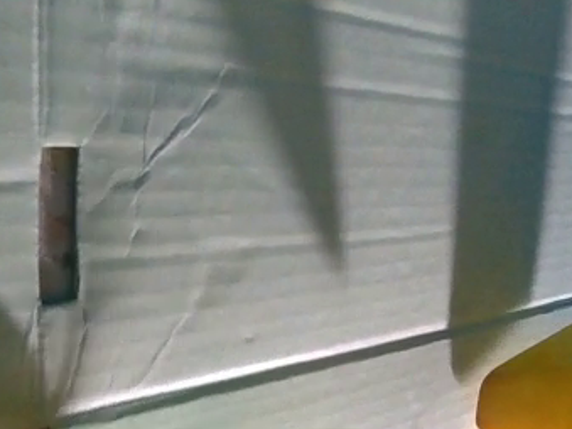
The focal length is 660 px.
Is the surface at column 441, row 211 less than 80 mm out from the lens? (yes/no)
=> no
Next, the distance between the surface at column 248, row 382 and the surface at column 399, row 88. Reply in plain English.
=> Straight line: 57 mm.
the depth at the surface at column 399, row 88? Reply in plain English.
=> Maybe 116 mm.
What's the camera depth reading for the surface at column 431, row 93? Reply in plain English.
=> Estimated at 121 mm.
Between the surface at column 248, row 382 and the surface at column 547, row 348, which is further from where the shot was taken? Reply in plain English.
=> The more distant is the surface at column 547, row 348.
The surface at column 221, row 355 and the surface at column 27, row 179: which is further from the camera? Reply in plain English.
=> The surface at column 221, row 355 is the farther one.
